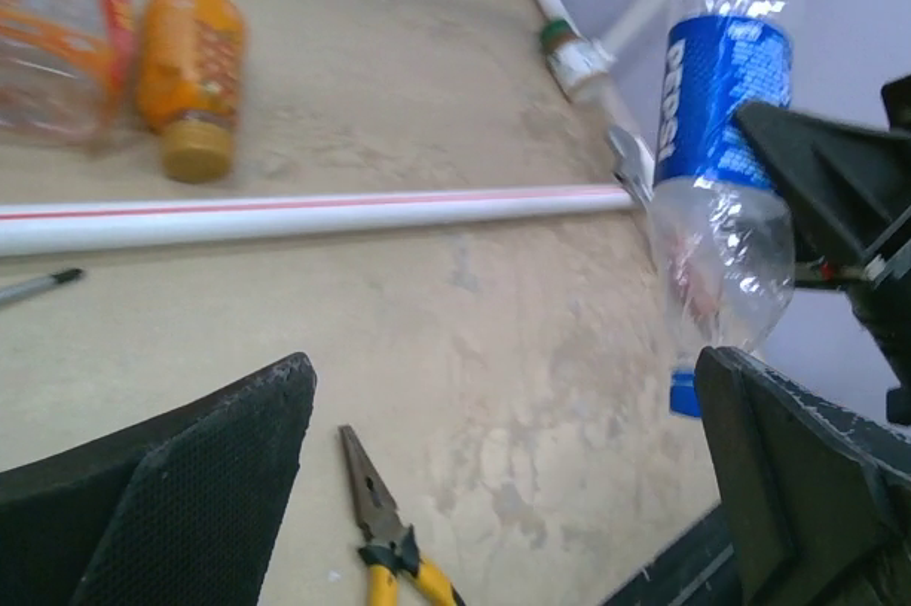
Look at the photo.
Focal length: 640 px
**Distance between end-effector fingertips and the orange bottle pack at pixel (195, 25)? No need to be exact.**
0.35 m

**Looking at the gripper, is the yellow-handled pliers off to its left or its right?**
left

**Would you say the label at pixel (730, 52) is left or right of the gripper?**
right

